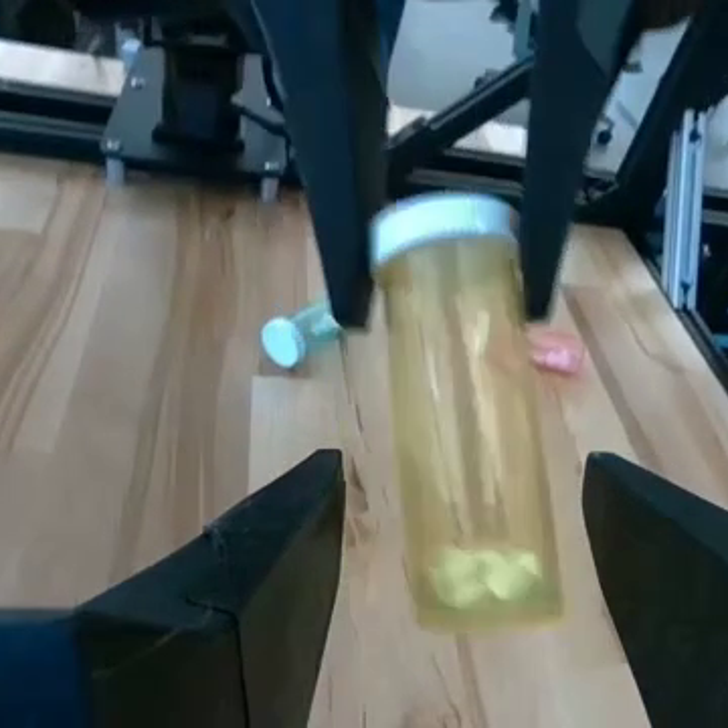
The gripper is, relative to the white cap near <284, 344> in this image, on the right.
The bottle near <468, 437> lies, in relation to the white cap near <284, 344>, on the right side of it in the image.
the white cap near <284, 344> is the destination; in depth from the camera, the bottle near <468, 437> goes farther
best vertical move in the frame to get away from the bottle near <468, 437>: down
